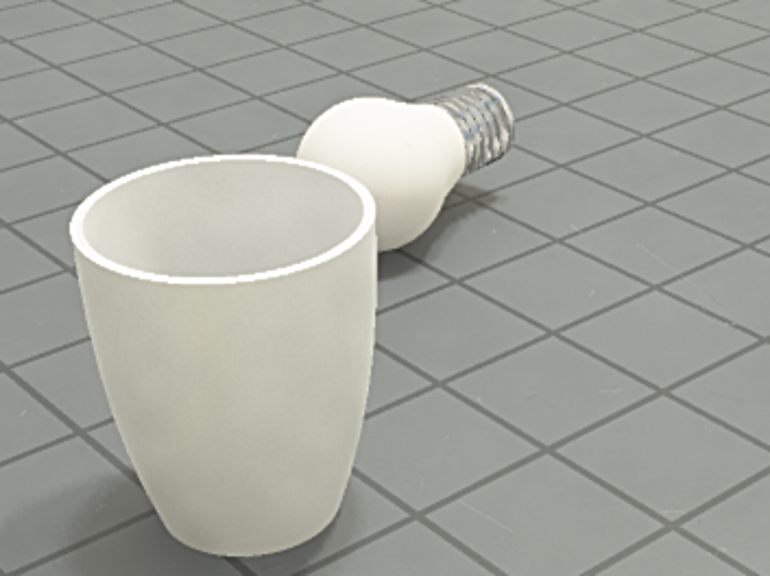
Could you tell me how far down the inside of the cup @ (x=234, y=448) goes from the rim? 0.069 m
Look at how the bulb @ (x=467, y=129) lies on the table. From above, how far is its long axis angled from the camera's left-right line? 49 deg
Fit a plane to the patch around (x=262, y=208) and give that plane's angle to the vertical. 2 deg
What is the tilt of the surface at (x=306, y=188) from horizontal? 90 deg
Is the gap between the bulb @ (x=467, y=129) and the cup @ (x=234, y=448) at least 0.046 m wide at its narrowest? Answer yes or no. yes
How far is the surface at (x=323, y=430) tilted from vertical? 9 deg
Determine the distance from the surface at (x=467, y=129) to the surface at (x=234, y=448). 0.187 m
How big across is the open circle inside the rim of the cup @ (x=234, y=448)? 0.057 m
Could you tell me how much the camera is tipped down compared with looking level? 28 deg
